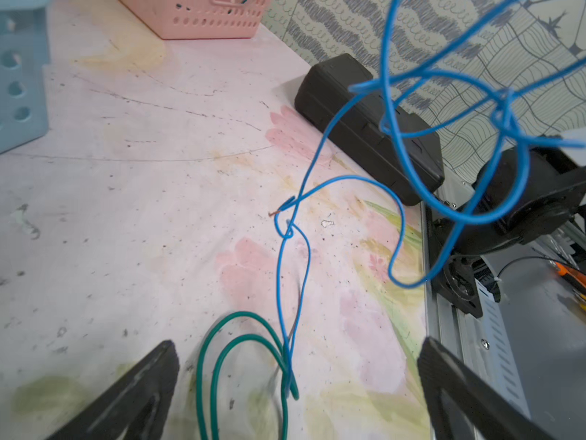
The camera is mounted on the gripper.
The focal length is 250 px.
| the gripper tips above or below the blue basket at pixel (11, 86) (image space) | below |
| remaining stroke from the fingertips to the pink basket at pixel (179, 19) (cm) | 28 |
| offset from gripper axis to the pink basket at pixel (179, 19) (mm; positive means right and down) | -135, -147 |
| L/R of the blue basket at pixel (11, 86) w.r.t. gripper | left |
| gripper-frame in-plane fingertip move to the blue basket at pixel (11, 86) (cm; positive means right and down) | -14, -9 |
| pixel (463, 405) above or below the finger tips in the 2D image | below |
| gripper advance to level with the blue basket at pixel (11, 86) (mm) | 73 |
